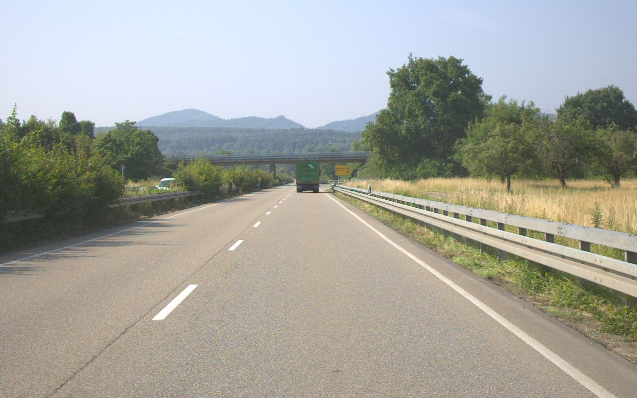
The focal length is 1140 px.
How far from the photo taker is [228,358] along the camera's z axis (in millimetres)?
9538

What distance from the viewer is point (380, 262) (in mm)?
20409

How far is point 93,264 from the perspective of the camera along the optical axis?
19.5 m

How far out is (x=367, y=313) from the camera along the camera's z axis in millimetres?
12872

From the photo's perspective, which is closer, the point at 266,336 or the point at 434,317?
the point at 266,336

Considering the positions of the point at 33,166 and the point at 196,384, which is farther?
the point at 33,166

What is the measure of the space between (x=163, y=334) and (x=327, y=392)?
3.33 metres

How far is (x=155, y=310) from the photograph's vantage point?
12914 mm

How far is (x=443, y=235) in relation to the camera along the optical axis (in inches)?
1171

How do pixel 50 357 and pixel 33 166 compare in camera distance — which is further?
pixel 33 166

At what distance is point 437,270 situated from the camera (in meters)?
18.7

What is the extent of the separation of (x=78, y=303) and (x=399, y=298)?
4000 millimetres

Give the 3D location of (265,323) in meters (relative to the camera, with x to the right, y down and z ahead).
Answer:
(-0.53, 1.34, 11.85)

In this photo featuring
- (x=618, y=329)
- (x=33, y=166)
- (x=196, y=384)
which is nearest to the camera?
(x=196, y=384)

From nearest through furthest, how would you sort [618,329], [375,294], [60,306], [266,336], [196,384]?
[196,384] < [266,336] < [618,329] < [60,306] < [375,294]

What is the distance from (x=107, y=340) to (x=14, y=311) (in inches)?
104

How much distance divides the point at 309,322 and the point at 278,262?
328 inches

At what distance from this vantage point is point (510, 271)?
18.6 m

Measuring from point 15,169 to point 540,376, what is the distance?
761 inches

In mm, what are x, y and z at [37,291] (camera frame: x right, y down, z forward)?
(-3686, 1263, 15015)

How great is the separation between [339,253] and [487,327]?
11332mm

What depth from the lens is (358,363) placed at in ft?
31.0

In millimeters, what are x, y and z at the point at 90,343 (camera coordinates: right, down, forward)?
(-2048, 1338, 10318)
